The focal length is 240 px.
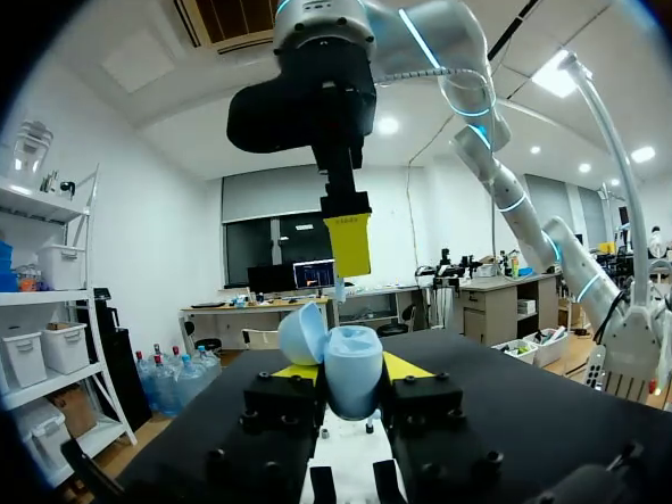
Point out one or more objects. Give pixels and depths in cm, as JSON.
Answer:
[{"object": "case", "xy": [353, 371], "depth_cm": 8.9}]

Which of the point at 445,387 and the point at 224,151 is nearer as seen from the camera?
the point at 445,387

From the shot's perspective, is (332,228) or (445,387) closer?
(445,387)

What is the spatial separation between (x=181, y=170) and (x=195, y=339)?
217.2 cm

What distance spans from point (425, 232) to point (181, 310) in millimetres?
3141

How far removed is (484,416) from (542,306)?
2198mm

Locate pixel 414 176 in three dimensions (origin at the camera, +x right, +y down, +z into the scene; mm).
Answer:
(1097, -1079, 3159)

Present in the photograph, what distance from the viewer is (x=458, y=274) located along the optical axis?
1934mm

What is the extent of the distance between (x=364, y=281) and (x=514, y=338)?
74.65 inches

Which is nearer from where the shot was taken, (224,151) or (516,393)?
(516,393)

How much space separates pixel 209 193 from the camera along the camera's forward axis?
10.204ft

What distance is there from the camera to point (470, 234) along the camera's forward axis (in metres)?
2.912

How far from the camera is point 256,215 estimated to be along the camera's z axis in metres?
3.147

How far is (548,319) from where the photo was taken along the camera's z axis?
5.089ft

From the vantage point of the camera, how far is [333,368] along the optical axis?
0.091m

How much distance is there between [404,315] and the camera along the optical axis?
1.961 metres

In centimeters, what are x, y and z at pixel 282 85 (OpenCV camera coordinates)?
(-3.7, -10.9, 12.7)

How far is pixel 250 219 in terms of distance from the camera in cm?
314.7
